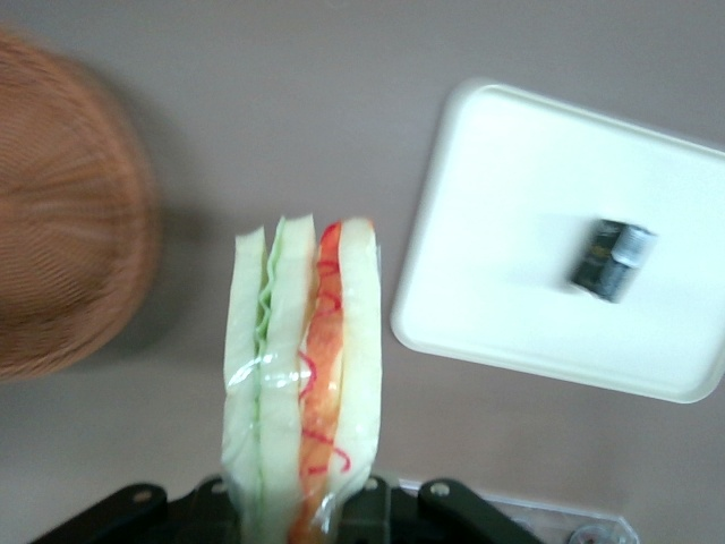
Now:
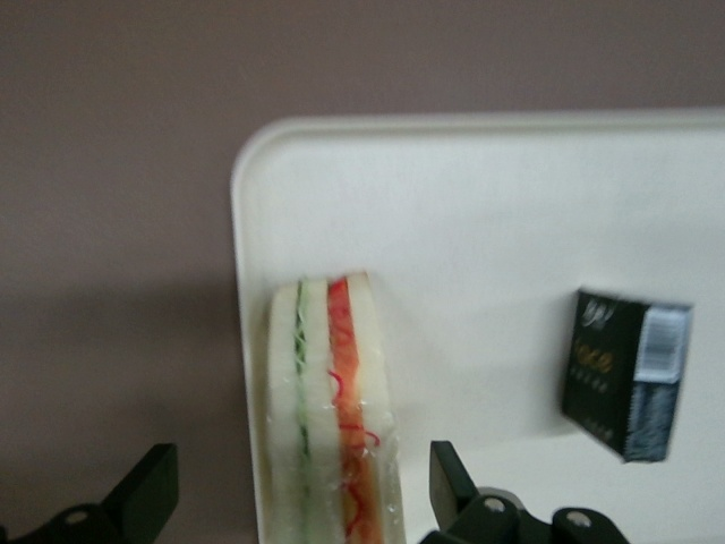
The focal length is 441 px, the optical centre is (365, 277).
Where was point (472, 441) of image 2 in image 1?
[521, 282]
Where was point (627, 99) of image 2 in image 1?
[670, 118]
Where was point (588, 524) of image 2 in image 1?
on the gripper
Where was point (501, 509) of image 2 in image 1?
on the gripper
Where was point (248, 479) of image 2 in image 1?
[401, 266]
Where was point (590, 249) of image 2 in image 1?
[619, 197]
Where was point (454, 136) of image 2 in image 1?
[571, 112]
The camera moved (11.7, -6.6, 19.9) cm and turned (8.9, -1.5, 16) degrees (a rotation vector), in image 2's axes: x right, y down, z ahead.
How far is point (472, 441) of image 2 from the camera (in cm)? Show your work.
In image 1: (521, 282)
Lens distortion: small
Without the rotation = (521, 282) rotated by (-8.9, 1.5, -16) degrees = (540, 305)
Shift in y = 305 − 441 = -136 px
Pixels from centre = 305 − 277 = 28 px
Depth = (focal length × move down − pixels from centre × move ahead) / shift = (441 × (-6.6) − 28 × 19.9) / (-136) = (-2910.6 − 557.2) / (-136) = -3467.8 / (-136) = 25.5 cm
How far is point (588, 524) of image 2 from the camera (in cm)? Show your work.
In image 1: it moves with the camera, so can't triangulate
Depth by eye ≈ 9.6 cm
